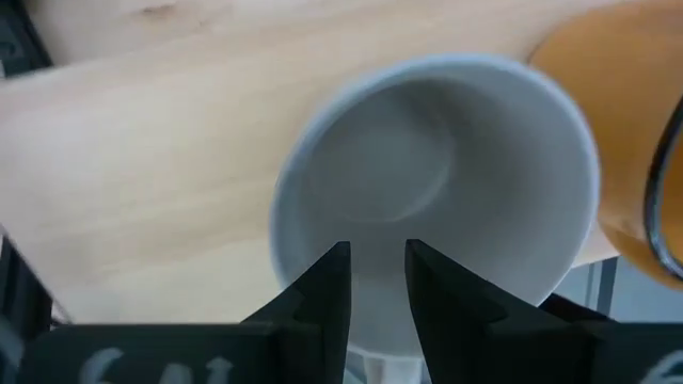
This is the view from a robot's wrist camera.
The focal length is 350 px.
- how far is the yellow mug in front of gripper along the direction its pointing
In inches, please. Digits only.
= 1.7
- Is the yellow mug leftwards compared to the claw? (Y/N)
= N
